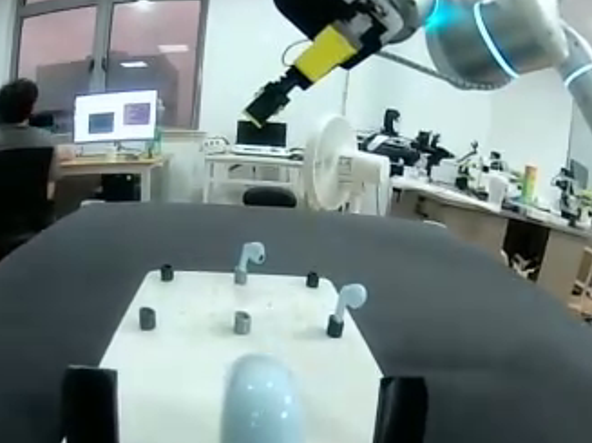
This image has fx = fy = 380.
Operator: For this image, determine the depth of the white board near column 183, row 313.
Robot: 24.3 cm.
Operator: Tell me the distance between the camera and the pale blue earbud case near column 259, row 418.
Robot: 8.3 cm.
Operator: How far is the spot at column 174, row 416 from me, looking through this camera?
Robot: 14.4 cm.
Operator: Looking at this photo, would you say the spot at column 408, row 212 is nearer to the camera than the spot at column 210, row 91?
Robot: Yes.
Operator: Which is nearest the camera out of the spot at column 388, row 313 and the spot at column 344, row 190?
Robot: The spot at column 388, row 313.
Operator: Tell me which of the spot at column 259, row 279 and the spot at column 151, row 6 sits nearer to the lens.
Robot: The spot at column 259, row 279.
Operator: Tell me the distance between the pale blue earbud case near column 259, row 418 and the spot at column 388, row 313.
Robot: 23.2 cm.
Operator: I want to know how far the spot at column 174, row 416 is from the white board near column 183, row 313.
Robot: 10.4 cm.
